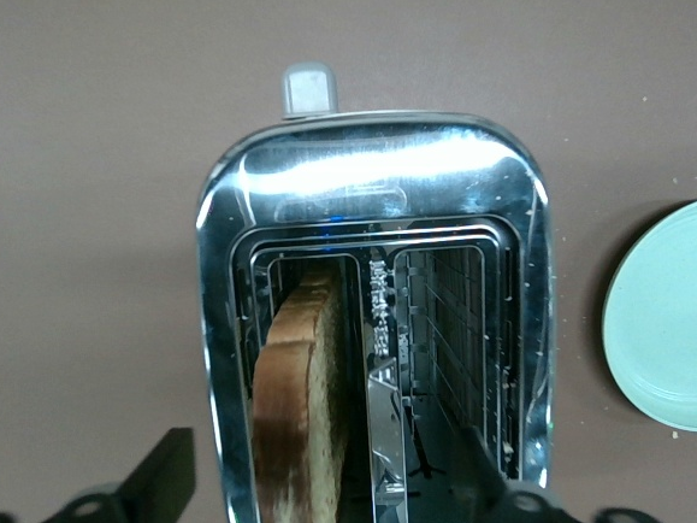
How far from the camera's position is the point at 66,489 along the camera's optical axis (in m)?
0.401

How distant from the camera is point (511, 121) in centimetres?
36.1

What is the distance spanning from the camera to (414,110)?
35.7 cm

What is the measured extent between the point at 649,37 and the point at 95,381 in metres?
0.518

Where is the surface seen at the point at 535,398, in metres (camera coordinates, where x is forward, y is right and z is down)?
(0.203, 0.082, 0.060)

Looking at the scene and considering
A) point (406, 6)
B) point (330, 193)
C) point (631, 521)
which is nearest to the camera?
point (631, 521)

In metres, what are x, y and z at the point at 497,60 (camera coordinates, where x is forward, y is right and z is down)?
(0.353, 0.114, -0.153)

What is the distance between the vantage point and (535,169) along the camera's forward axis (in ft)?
0.617

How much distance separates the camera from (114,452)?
396 mm

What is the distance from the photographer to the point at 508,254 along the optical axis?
192 millimetres

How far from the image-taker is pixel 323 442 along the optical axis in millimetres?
174

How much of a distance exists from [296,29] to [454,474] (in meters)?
0.320

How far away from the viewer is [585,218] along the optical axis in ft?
1.227

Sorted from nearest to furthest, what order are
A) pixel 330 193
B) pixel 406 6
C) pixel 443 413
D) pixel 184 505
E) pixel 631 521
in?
pixel 631 521 → pixel 184 505 → pixel 330 193 → pixel 443 413 → pixel 406 6

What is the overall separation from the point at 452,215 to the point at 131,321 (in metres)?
0.296

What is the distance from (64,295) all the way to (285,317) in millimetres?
272

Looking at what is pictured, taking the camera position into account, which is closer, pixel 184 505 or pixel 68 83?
pixel 184 505

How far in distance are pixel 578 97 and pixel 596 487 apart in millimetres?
340

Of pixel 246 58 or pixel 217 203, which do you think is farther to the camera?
pixel 246 58

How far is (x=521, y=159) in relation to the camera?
18.6cm

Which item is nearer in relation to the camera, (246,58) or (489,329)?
(489,329)

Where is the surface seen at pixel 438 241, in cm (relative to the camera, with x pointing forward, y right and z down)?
(18.9, 3.7, -0.8)

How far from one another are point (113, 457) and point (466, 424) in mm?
317
